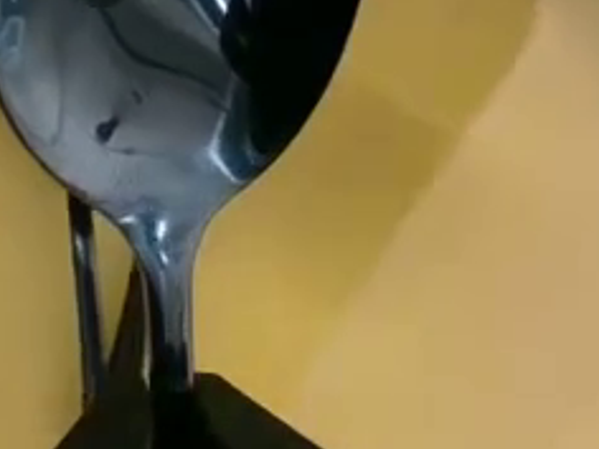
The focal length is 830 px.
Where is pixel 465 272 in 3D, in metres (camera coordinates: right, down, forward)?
(0.035, 0.011, 0.195)

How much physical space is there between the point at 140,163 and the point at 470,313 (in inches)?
4.80

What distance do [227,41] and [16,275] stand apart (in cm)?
8.5

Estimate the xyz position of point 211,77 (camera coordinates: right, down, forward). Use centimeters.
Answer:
(-1.0, -1.7, 9.6)

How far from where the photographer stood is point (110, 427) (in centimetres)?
8.3

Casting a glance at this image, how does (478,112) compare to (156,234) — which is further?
(478,112)

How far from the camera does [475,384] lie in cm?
20.8

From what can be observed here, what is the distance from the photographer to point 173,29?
93 millimetres

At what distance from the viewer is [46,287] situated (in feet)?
0.533

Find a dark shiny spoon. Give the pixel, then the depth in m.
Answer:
(156, 31), 0.092 m

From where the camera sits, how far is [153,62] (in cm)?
9.3

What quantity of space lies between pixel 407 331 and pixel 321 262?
28mm

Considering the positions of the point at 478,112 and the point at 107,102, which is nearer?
the point at 107,102

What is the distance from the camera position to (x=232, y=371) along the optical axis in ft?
0.613

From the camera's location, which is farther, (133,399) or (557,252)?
(557,252)

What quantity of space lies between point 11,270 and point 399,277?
0.276ft

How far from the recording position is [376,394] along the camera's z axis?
20.0 centimetres

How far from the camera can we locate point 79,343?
0.553ft
